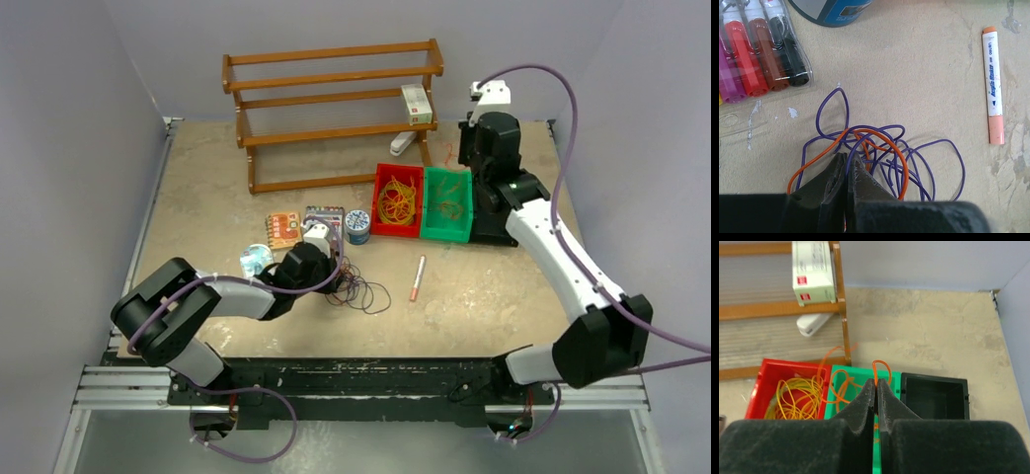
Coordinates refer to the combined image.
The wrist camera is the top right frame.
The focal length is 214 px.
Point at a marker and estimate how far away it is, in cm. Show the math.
Location: (994, 84)
Edges: (988, 27), (997, 144)
Size in pixels = sqrt((997 - 988)**2 + (144 - 27)**2) = 117 px
Physical size ~ 12.3 cm
Distance = focal length * physical size / size in pixels = 214 * 12.3 / 117 = 22.5 cm
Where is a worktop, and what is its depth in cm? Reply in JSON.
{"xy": [924, 65], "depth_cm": 19.0}
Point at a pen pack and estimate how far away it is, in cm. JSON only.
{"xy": [725, 59], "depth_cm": 11.3}
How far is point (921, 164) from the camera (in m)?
0.186
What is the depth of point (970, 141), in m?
0.213
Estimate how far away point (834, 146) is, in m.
0.152
